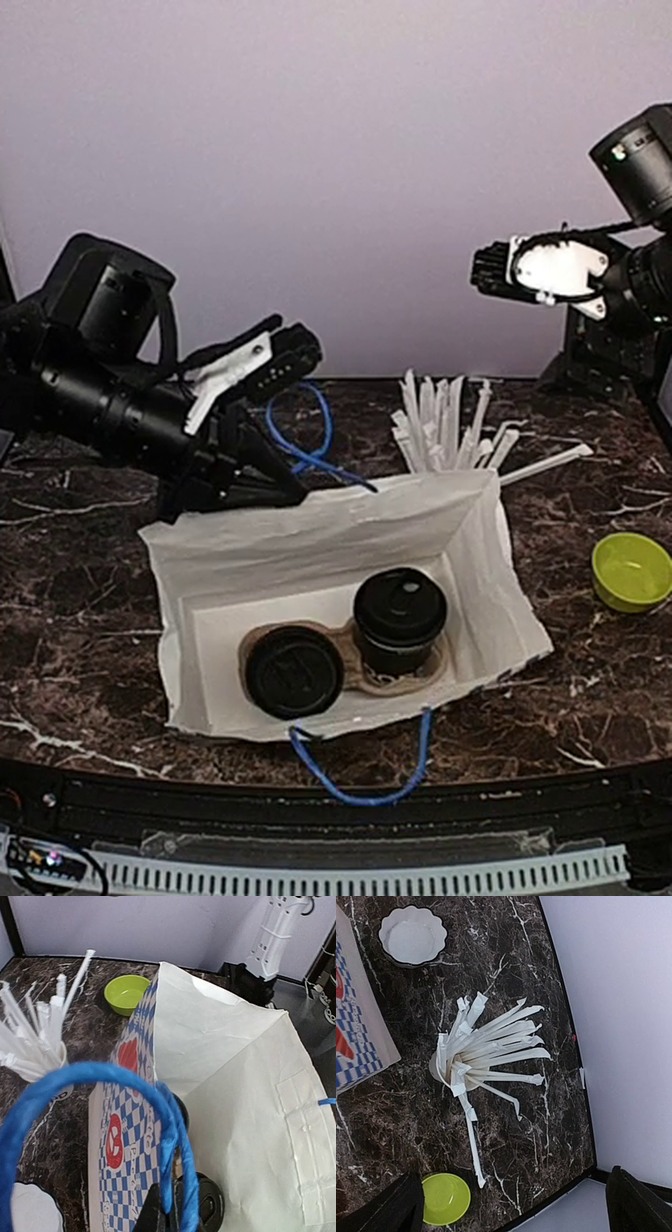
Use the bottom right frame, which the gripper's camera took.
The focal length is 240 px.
Operator: What's the distance from the claw tips to the lime-green bowl at (445, 1199), in centimetres?
Robot: 41.1 centimeters
